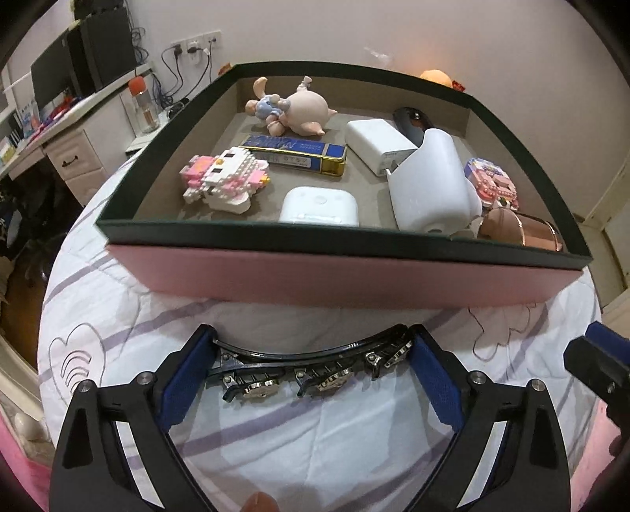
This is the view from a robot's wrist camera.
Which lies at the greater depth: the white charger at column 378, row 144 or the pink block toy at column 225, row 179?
the white charger
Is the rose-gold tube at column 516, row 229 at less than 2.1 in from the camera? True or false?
false
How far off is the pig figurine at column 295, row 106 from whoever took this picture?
around 16.5 cm
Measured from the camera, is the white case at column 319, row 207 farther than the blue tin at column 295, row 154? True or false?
false
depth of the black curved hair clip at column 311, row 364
around 9.7 cm
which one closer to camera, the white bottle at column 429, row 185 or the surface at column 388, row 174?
the white bottle at column 429, row 185
